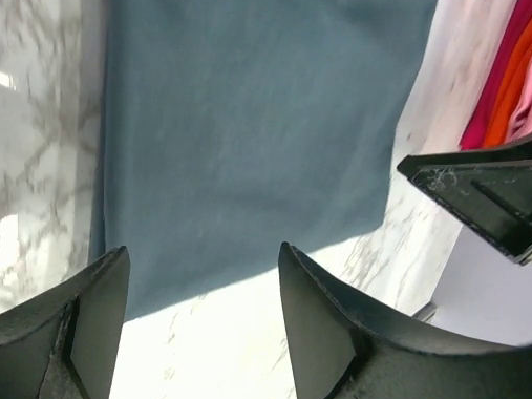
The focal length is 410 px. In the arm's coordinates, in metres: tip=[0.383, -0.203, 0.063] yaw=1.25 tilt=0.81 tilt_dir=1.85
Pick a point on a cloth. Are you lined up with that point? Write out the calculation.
Cloth: at (261, 67)
Going straight down, the gripper lands at: (136, 215)
Offset right in the image: about 0.072 m
Offset up in the image: about 0.056 m
Image right, in the arm's axes = (cos(yaw), sin(yaw)) = (cos(1.25), sin(1.25)) = (0.315, 0.949)
Image up, in the arm's axes = (-sin(yaw), cos(yaw)) = (-0.949, 0.315)
Move = offset right * image right + offset up * image up = 0.072 * (0.315, 0.949) + 0.056 * (-0.949, 0.315) = (-0.030, 0.086) m
Target = tip + move = (0.383, -0.203) + (-0.030, 0.086) = (0.353, -0.117) m
Length of the move = sqrt((-0.030)^2 + 0.086^2) = 0.091 m
Lined up (within 0.02 m)? 0.091 >= 0.02, so no
